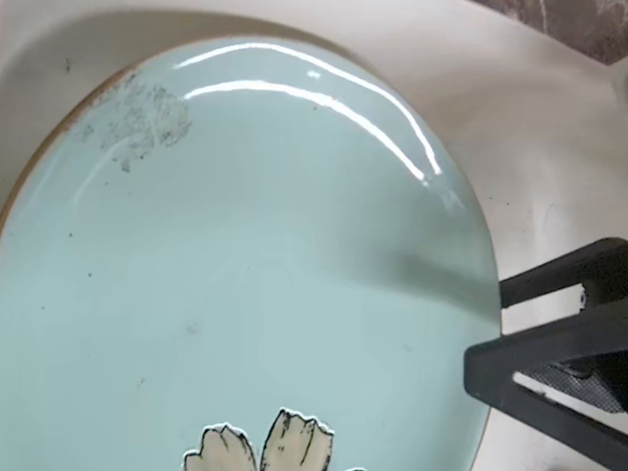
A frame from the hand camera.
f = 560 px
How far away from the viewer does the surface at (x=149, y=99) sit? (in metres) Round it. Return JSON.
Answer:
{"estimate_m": 0.17}
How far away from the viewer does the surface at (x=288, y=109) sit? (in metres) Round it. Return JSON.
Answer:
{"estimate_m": 0.20}
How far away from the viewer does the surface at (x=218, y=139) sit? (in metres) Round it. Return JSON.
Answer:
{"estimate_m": 0.19}
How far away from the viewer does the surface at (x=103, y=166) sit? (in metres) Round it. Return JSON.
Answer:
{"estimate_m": 0.17}
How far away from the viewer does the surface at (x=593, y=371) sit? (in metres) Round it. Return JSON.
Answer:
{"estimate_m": 0.21}
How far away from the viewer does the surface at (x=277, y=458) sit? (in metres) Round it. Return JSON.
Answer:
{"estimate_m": 0.21}
